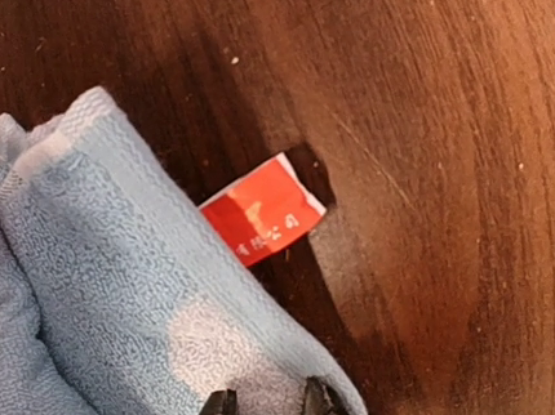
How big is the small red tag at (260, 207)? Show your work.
True size ≈ 1.6 cm
Edge pixels: (240, 179), (289, 245)
Size in the image = sqrt((289 - 240)^2 + (245 - 179)^2) = 82 px
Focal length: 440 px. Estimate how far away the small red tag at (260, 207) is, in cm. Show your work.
Depth = focal length * true size / size in the image = 440 * 1.6 / 82 = 8.6 cm
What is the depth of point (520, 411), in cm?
7.6
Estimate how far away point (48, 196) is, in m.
0.094
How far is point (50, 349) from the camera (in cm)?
10.7
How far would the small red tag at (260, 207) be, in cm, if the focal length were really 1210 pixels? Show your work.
Depth = focal length * true size / size in the image = 1210 * 1.6 / 82 = 23.6 cm
